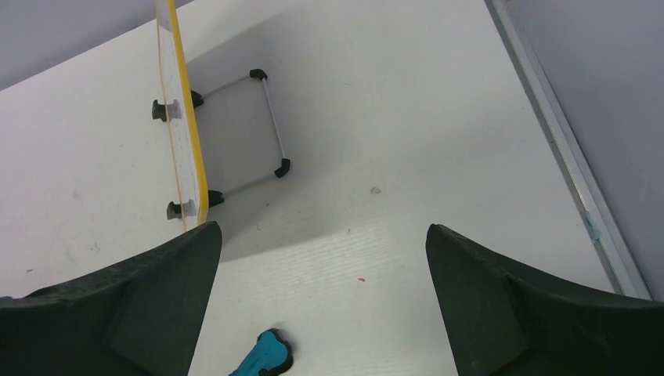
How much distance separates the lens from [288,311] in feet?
1.227

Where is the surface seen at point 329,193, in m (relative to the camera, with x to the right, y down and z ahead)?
(0.000, 0.007, 0.394)

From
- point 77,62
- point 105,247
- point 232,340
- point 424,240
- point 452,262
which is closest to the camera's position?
point 452,262

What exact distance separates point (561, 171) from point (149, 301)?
37.1cm

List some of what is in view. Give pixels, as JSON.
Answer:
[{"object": "thin metal wire leg", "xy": [272, 126]}]

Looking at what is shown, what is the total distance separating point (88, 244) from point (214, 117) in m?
0.257

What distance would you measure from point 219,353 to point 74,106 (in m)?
0.476

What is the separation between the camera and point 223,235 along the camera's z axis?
42.0 cm

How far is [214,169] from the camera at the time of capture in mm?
448

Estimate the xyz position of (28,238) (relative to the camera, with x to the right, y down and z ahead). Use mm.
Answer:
(-464, 79, 517)

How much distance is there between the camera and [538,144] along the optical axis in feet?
1.122

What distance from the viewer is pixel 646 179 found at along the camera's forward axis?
0.278 m

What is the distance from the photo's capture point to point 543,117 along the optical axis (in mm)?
350

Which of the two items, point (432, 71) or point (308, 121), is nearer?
point (432, 71)

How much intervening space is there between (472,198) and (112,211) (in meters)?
0.477

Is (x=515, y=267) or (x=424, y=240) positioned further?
(x=424, y=240)

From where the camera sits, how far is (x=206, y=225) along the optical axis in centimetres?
13.4

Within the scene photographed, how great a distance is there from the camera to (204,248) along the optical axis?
0.420 feet
